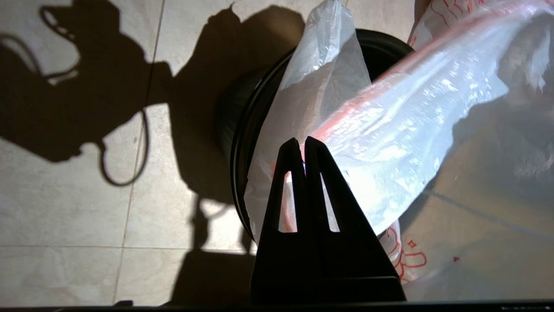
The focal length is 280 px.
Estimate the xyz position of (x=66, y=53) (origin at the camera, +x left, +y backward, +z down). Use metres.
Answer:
(0.303, -0.406, -0.153)

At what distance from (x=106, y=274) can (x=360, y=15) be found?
0.67 meters

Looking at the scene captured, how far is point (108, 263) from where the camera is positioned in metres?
0.50

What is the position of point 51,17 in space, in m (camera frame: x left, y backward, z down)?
(0.309, -0.389, -0.196)

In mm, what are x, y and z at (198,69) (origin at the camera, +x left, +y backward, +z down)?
(132, -474, -150)

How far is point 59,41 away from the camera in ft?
1.31

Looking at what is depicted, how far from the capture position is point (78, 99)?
42.6 centimetres

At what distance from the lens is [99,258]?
1.609ft

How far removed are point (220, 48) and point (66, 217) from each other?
373 millimetres

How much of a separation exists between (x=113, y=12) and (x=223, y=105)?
8.02 inches

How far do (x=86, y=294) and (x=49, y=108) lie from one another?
0.32 meters

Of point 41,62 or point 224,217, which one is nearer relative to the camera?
point 41,62

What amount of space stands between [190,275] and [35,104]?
0.39 metres

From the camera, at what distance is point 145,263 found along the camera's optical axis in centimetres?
52.3

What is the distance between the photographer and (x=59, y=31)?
39.6 centimetres

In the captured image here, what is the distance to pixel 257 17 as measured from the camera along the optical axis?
1.581 ft

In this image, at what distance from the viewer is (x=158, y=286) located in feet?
1.78

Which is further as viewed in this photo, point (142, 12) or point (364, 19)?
point (364, 19)

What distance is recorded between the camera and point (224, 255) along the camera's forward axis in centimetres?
58.0

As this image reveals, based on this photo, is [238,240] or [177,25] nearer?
[177,25]

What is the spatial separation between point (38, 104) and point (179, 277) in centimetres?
37.8
